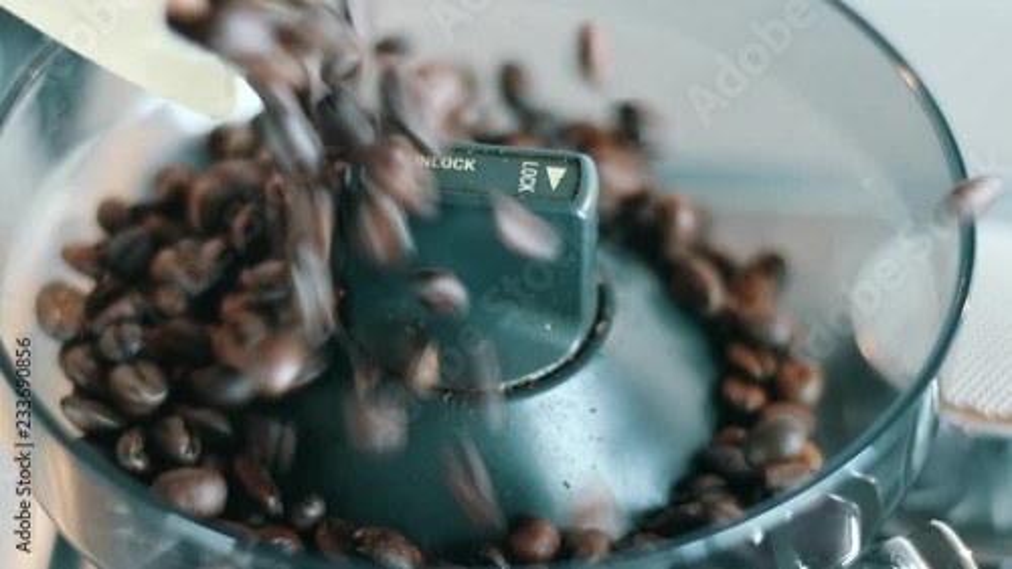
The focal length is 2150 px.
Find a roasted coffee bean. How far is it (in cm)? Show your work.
Pixel: (193, 491)
Endpoints: (154, 480), (227, 499)
Size in the image = sqrt((227 - 154)**2 + (499 - 480)**2) = 75 px
Physical size ~ 1.1 cm
Depth = focal length * physical size / size in the image = 2150 * 1.1 / 75 = 31.5 cm
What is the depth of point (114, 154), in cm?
38.9
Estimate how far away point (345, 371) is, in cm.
33.4
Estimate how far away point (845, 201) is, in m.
0.398
